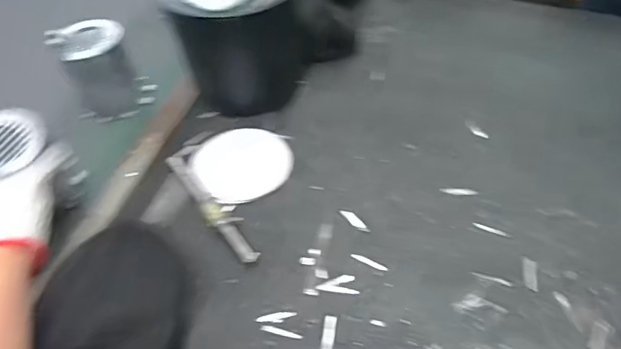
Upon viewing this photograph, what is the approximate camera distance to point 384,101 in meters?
0.706

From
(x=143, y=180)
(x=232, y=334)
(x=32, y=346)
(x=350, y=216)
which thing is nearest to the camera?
(x=32, y=346)

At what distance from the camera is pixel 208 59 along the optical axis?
0.651 m

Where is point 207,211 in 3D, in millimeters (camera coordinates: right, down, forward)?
(-121, 44, 585)

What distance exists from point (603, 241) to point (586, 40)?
36.8cm

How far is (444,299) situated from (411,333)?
0.052 m

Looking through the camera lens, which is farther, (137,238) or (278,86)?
(278,86)

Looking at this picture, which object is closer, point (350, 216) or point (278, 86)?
point (350, 216)

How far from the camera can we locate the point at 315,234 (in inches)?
22.83

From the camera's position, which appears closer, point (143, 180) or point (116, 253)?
point (116, 253)

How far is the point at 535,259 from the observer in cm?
54.9

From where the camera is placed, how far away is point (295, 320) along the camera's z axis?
0.518 m

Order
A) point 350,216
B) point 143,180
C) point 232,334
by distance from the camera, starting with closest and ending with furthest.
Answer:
point 232,334 → point 350,216 → point 143,180

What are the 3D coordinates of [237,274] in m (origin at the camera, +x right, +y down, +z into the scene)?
(-0.081, 0.111, 0.552)

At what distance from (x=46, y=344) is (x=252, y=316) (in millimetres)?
192

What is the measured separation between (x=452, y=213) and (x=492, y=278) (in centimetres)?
8.6

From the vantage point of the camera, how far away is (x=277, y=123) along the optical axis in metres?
0.692

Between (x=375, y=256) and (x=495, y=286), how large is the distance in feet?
0.427

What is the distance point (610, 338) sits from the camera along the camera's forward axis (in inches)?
19.48

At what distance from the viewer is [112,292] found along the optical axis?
19.37 inches

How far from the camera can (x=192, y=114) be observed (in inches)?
27.92

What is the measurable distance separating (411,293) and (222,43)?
38.9cm

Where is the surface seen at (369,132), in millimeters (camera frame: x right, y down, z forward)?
(80, -57, 670)
